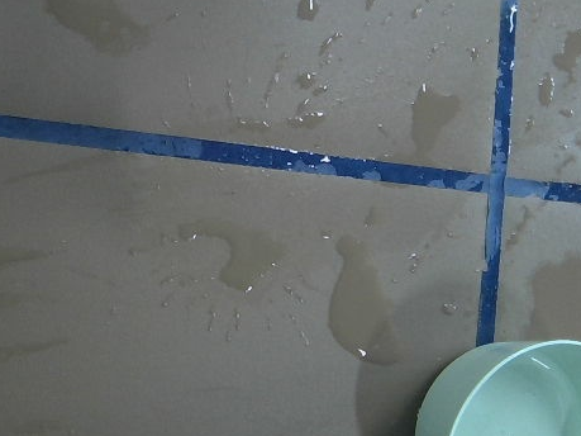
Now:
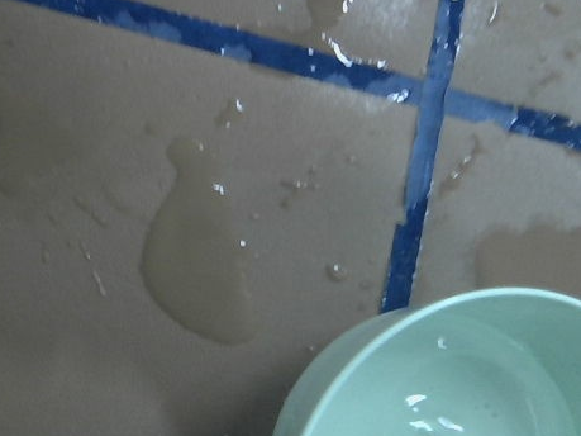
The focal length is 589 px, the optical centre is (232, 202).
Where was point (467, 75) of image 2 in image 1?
[516, 167]
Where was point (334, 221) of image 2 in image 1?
[443, 276]
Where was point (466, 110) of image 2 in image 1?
[518, 190]
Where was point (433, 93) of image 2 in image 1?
[496, 182]
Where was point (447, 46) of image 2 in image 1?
[502, 149]
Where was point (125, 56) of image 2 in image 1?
[303, 189]
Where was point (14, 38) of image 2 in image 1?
[235, 188]
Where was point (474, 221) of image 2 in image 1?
[529, 262]
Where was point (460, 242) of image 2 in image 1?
[522, 278]
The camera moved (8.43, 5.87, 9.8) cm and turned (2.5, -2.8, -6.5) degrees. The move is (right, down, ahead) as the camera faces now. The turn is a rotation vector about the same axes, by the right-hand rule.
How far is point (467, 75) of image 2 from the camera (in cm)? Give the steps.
Same point in image 1: (516, 167)
Lens distortion: small
Corrected for the turn = (516, 167) rotated by (-2.5, 2.8, 6.5) degrees = (553, 227)
Parallax in y = 227 - 75 = 152 px
Pixels from centre = 227 - 202 = 25 px
Depth = (focal length * move down - pixels from centre * move ahead) / parallax = (589 * 5.87 - 25 * 9.8) / 152 = (3457.43 - 245) / 152 = 3212.43 / 152 = 21.1 cm
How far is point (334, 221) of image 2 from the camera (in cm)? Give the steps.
Same point in image 1: (443, 276)
Lens distortion: small
Corrected for the turn = (443, 276) rotated by (-2.5, 2.8, 6.5) degrees = (466, 330)
Parallax in x = 466 - 334 = 132 px
Pixels from centre = 466 - 232 = 234 px
Depth = (focal length * move right - pixels from centre * move ahead) / parallax = (589 * 8.43 - 234 * 9.8) / 132 = (4965.27 - 2293.2) / 132 = 2672.07 / 132 = 20.2 cm
